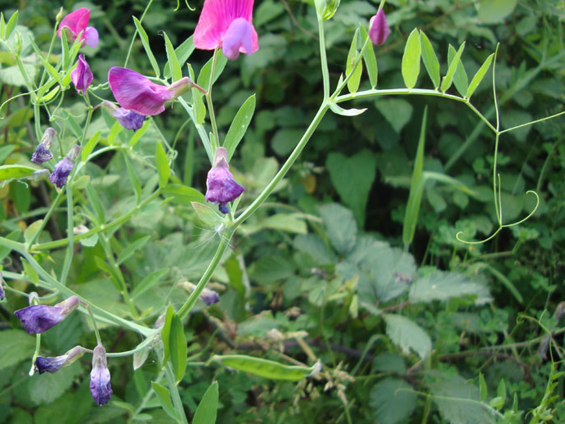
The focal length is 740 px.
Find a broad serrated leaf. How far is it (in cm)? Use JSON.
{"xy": [447, 288], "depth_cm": 36.0}
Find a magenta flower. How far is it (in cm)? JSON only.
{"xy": [143, 91], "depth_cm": 23.3}
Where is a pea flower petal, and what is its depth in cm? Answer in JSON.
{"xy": [227, 20], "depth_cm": 25.0}
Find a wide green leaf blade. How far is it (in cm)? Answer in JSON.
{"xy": [205, 417], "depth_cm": 25.5}
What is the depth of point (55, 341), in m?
0.316
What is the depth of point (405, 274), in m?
0.371
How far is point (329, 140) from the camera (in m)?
0.499
